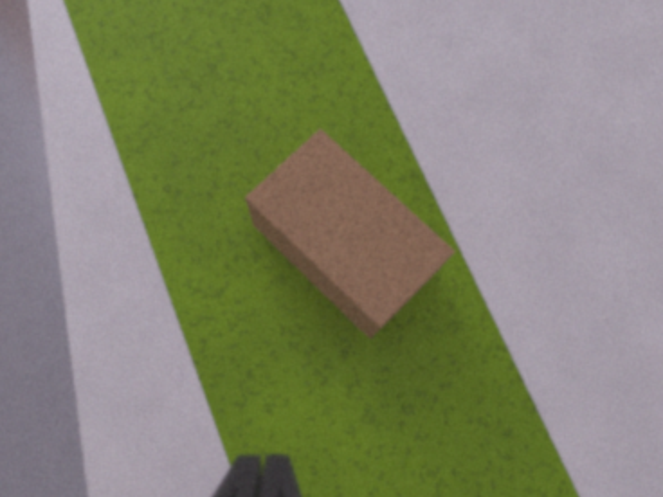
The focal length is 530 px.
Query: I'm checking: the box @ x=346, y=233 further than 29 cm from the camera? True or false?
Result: True.
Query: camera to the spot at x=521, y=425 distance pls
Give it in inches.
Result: Maybe 15.4 in.
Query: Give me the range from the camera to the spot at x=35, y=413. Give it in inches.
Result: The spot at x=35, y=413 sits about 46.8 in away.
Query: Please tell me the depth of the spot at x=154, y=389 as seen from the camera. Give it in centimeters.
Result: It's roughly 38.8 cm from the lens.
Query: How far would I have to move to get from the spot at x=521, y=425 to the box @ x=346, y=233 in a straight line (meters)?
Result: Close to 0.194 m.
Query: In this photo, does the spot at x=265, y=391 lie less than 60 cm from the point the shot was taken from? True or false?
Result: True.
